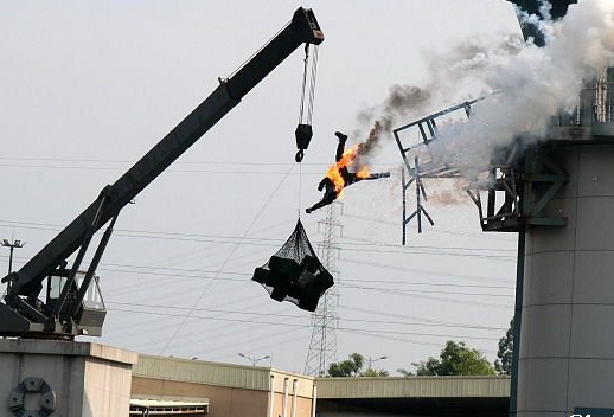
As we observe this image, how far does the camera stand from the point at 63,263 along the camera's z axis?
5356cm

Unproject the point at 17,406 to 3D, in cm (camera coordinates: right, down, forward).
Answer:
(-883, 605, 4890)

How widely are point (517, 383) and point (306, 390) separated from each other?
28.7m

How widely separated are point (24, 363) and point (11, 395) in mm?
1076

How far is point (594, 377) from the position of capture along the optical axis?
4718 cm

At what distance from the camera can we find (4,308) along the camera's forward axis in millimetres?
52780

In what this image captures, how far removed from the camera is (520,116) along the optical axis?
47.7 metres

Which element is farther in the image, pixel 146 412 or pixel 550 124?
pixel 146 412

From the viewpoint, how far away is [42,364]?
162 ft

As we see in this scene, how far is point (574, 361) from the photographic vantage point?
157ft

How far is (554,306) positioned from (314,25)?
11.3m

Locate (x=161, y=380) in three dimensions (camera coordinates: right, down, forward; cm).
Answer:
(-672, 799, 7413)

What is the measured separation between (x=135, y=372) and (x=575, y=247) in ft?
103

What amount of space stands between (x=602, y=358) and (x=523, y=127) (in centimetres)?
729

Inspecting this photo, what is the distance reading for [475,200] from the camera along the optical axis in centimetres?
4996

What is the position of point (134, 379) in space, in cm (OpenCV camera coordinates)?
(-803, 798, 7460)

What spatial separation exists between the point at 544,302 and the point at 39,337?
16612 mm

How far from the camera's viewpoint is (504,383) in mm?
74926

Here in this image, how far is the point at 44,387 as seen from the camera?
49.1 meters

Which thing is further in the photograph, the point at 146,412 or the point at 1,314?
the point at 146,412

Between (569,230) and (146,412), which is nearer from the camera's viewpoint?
(569,230)
